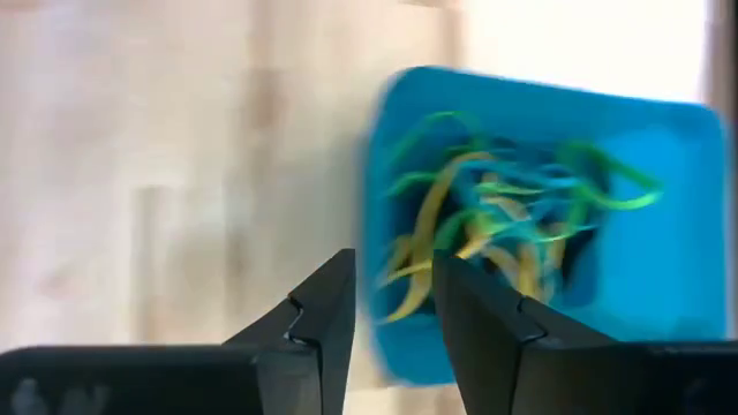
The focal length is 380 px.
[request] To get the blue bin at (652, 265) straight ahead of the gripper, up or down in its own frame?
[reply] down
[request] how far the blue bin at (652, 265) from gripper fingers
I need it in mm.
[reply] 191
